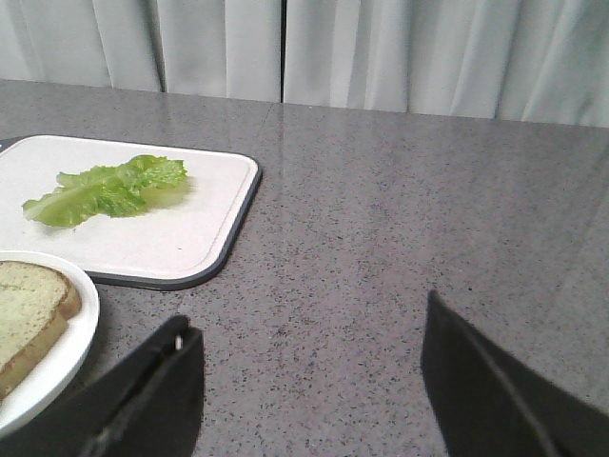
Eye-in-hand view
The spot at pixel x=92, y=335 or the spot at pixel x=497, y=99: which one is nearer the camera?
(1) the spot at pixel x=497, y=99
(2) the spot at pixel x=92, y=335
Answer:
2
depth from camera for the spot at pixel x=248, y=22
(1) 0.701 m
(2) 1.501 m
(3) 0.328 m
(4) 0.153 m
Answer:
1
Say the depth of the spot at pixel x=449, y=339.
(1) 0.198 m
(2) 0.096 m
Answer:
2
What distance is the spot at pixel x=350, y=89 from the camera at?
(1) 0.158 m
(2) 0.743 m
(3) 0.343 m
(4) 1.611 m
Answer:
2
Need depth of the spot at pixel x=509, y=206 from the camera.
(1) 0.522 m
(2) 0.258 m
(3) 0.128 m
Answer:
1
